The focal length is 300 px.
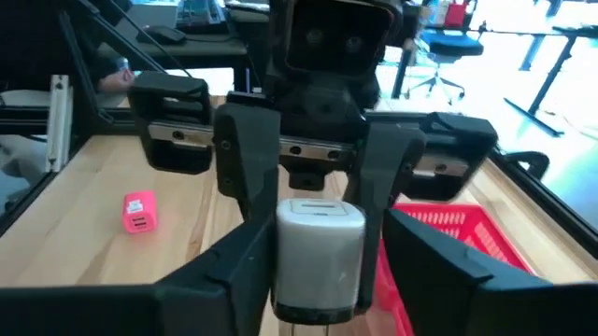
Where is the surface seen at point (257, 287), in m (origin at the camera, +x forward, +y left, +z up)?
(0.081, 0.013, -0.032)

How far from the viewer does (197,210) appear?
410mm

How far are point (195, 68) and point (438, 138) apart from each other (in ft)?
2.665

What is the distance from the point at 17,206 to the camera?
0.388 meters

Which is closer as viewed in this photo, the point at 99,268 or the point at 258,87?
the point at 99,268

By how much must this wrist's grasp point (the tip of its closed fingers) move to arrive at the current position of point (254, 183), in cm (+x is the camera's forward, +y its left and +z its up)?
(1.6, 3.1, 1.2)

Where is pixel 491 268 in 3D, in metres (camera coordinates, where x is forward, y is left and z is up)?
(0.064, -0.040, -0.022)

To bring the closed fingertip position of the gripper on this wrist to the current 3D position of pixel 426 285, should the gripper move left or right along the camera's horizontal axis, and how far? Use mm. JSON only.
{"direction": "right", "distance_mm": 21}

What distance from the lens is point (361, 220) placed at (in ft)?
0.308

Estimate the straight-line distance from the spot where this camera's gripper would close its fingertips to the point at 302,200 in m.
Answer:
0.013

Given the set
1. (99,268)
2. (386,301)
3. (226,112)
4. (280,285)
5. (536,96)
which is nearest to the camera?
(280,285)

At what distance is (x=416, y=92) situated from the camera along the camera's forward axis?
10.267ft

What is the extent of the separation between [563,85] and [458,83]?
1.073m

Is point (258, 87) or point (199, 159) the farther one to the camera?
point (258, 87)

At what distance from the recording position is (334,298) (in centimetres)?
9.1

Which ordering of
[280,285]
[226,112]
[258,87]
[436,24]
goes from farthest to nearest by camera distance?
1. [436,24]
2. [258,87]
3. [226,112]
4. [280,285]

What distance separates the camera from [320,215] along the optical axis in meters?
0.095

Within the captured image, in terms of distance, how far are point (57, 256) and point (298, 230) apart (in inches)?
14.95

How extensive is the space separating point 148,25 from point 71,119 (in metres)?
0.482

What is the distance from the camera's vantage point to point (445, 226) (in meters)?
0.380

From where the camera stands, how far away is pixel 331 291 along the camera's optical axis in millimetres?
91

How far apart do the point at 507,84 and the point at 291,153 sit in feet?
13.883

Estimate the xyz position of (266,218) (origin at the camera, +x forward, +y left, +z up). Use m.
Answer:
(0.095, 0.012, -0.016)

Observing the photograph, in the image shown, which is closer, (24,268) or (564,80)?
(24,268)

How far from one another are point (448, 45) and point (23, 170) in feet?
9.833

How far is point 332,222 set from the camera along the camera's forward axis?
0.090 meters

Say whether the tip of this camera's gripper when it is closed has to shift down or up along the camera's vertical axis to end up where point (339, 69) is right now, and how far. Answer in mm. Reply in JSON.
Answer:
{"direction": "up", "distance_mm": 67}
